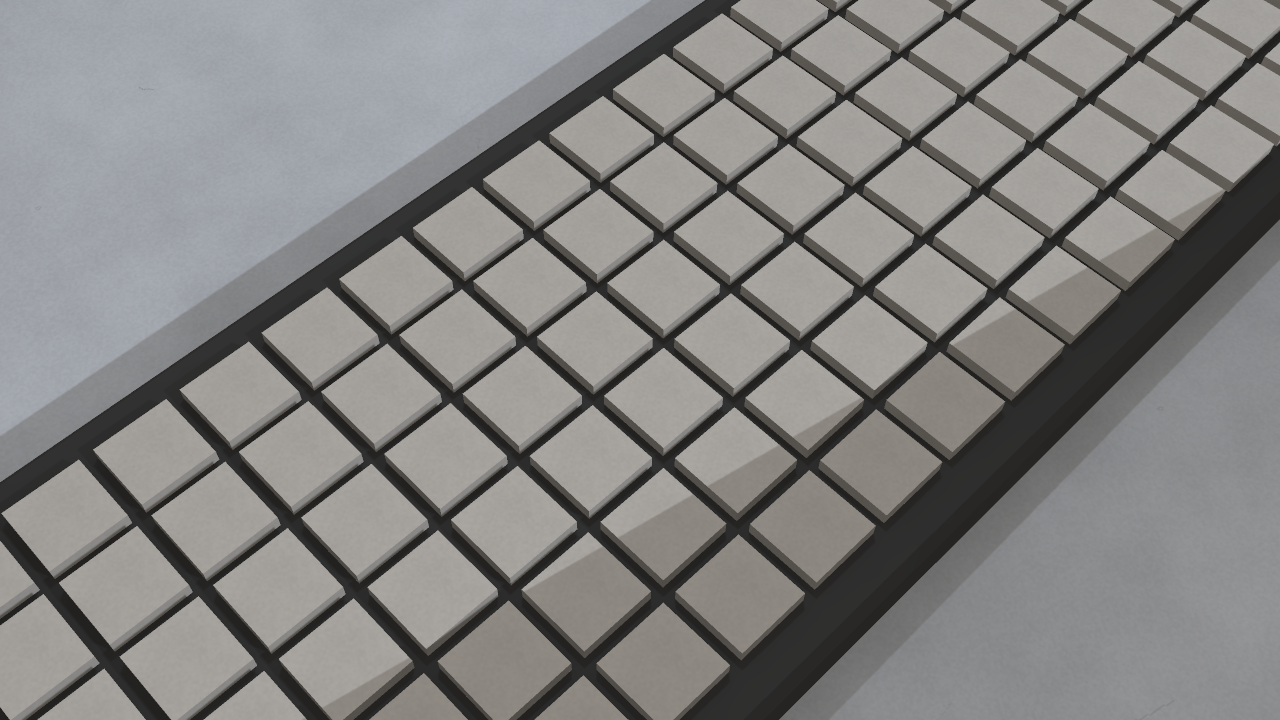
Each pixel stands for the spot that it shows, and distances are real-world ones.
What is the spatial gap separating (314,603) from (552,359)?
0.07 m

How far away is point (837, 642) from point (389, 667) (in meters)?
0.08

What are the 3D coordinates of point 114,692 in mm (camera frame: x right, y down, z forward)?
(-88, 55, 240)

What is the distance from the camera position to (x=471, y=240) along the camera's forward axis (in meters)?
0.29

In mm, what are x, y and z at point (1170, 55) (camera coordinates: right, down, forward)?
(120, -69, 327)

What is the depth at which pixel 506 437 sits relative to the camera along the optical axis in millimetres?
270

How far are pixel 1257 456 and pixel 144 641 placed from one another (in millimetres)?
214

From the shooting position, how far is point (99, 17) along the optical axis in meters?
0.35

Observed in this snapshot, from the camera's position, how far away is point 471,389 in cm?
27.4

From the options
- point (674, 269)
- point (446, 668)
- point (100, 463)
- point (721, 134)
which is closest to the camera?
point (446, 668)

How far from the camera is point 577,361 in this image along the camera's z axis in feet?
0.91

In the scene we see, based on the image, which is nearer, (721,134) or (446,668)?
(446,668)

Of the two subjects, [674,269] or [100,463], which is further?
[674,269]

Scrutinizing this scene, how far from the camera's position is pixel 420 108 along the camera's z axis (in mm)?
338

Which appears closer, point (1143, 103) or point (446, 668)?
point (446, 668)

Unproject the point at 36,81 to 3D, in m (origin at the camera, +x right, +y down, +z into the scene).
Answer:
(-0.143, -0.066, 0.342)

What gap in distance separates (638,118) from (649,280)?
4.7 cm

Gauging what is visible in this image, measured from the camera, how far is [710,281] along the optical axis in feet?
0.95

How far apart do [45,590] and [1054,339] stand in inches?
7.61

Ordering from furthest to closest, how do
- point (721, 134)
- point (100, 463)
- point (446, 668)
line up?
point (721, 134)
point (100, 463)
point (446, 668)

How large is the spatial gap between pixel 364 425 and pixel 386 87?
0.11 m

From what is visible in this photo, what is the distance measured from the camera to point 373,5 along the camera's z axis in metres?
0.36

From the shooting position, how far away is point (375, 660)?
243mm
